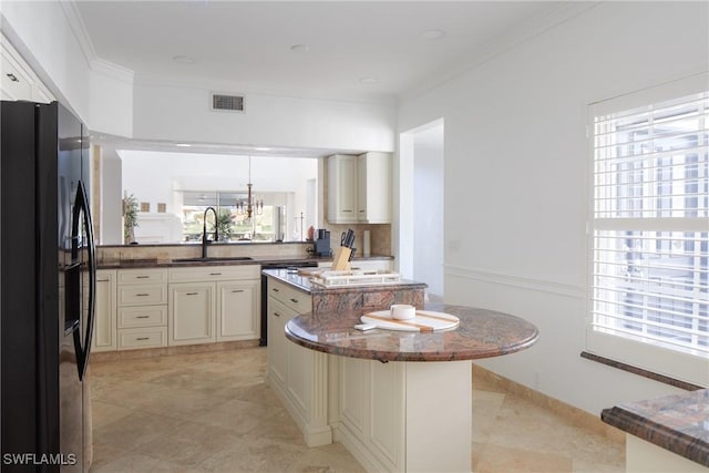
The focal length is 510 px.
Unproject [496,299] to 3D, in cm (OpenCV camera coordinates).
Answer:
(109, 48, 387)

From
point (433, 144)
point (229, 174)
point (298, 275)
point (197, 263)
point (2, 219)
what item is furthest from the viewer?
point (229, 174)

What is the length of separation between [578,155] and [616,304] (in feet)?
3.03

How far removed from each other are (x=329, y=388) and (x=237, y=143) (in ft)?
9.75

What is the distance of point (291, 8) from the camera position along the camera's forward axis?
3.25m

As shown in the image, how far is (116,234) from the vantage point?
21.7ft

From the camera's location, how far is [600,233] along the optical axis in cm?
297

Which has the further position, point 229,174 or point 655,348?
point 229,174

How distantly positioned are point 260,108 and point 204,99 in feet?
1.81

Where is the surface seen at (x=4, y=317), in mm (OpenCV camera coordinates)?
(-1190, 275, 1722)

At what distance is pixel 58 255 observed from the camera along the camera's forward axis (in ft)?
5.83

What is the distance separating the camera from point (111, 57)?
4199 mm

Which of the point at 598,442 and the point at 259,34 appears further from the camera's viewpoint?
the point at 259,34

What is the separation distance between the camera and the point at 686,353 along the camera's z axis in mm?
2486

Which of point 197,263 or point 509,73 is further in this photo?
point 197,263

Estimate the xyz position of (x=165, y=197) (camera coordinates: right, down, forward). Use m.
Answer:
(-3.81, -0.78, 10.20)

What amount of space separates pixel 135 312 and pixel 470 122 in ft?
11.3

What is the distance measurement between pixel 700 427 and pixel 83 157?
91.1 inches

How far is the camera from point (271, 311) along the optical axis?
370 cm

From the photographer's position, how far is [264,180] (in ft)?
35.6

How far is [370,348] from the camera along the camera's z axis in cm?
185

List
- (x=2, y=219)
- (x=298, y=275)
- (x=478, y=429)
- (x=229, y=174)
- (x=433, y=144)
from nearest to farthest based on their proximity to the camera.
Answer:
(x=2, y=219), (x=478, y=429), (x=298, y=275), (x=433, y=144), (x=229, y=174)

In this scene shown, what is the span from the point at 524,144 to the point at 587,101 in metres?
0.59
